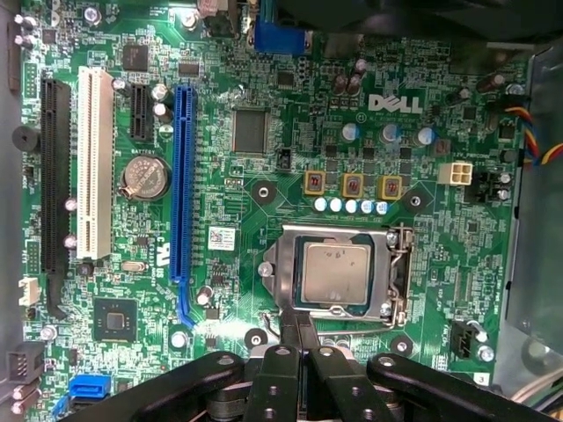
| real distance pixel (480, 367) to pixel (556, 212) (centimeters) | 8.7 |
| range to pixel (556, 212) (centimeters) | 15.9 |
| measured distance pixel (110, 272) to pixel (91, 267) (centimeters) | 0.9 |
| camera range to pixel (354, 86) (centimeters) | 15.9 |
| depth reading for pixel (480, 367) (centimeters) | 18.0 |
| depth at pixel (312, 180) (centimeters) | 16.5 |
| measured depth of pixel (91, 267) (centimeters) | 17.2 |
| range pixel (401, 67) to pixel (312, 180) (centimeters) | 7.1 |
